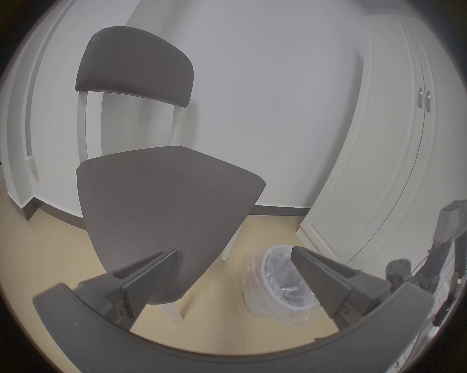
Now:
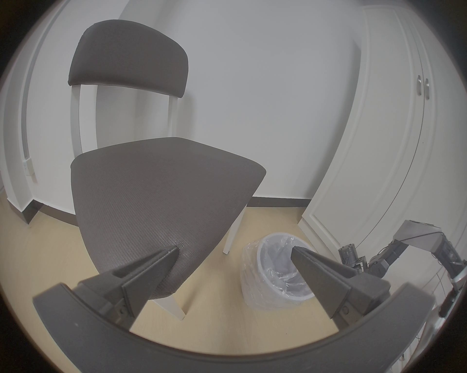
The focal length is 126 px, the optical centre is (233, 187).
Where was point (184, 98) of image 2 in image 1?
[188, 107]
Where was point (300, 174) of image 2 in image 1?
[300, 184]
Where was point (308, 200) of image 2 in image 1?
[307, 209]
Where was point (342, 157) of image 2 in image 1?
[341, 168]
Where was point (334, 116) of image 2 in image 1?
[334, 127]
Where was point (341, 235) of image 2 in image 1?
[339, 245]
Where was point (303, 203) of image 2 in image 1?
[302, 212]
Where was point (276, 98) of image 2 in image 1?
[278, 110]
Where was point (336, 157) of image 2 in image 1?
[335, 168]
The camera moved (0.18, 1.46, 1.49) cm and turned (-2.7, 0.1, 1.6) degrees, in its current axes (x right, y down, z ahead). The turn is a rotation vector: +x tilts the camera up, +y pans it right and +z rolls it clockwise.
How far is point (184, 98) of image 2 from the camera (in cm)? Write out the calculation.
In image 1: (188, 107)
Lens distortion: too large to triangulate
Depth by eye ≈ 47.9 cm
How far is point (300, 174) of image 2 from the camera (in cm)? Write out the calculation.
In image 1: (300, 184)
Lens distortion: too large to triangulate
Depth by eye ≈ 88.1 cm
